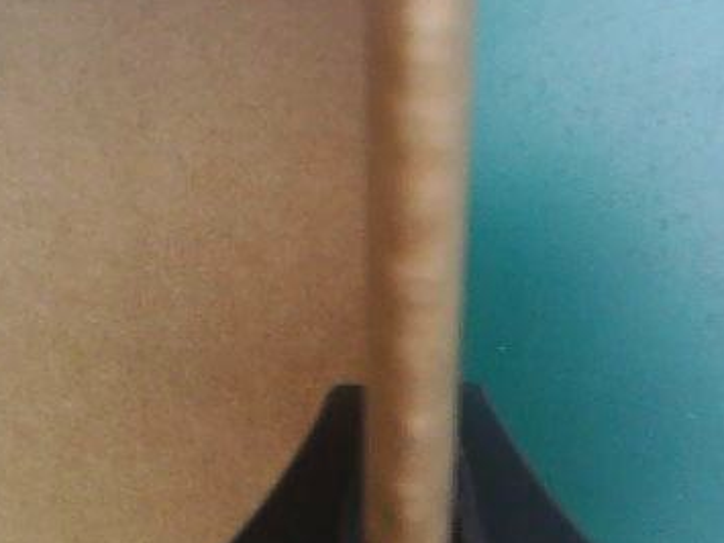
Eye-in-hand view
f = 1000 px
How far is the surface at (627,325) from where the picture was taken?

It's about 12.0 inches away.

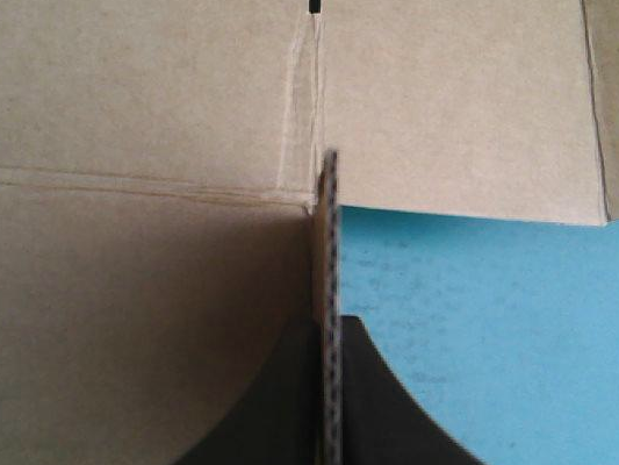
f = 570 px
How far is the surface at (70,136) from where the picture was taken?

It's about 6.8 inches away.

